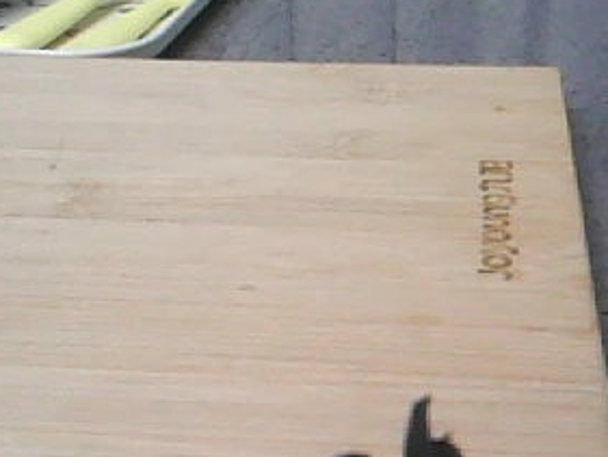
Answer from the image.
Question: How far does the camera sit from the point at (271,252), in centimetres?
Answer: 28.0

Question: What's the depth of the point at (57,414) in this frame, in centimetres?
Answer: 22.6

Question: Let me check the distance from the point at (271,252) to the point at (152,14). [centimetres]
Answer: 25.1

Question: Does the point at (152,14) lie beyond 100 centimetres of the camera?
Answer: no

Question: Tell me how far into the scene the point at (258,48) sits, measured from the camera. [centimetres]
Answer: 47.9

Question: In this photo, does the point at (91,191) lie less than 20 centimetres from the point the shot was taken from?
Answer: no

